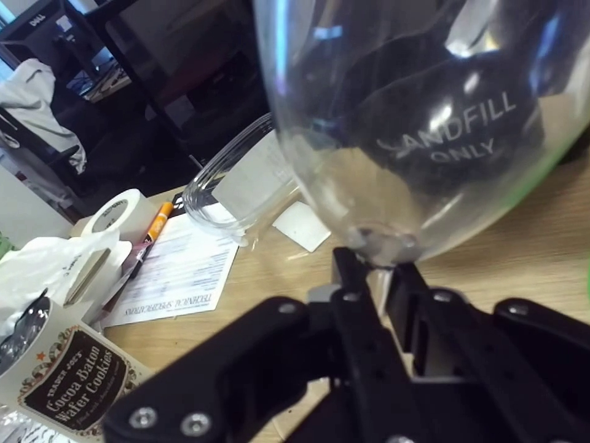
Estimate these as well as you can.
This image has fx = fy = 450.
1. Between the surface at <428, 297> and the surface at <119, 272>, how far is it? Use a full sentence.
A straight line from the surface at <119, 272> to the surface at <428, 297> would be 639 millimetres long.
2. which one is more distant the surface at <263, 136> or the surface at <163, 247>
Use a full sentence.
Between the surface at <263, 136> and the surface at <163, 247>, the greater distance from the camera belongs to the surface at <163, 247>.
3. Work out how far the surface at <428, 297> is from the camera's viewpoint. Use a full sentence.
From the viewpoint of this photo, the surface at <428, 297> is 129 millimetres away.
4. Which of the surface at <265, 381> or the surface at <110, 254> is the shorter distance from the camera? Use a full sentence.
Between the surface at <265, 381> and the surface at <110, 254>, the lens is nearest to the surface at <265, 381>.
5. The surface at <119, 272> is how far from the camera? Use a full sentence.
The z-distance from the camera to the surface at <119, 272> is 687 millimetres.
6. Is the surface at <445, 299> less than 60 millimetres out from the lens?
No
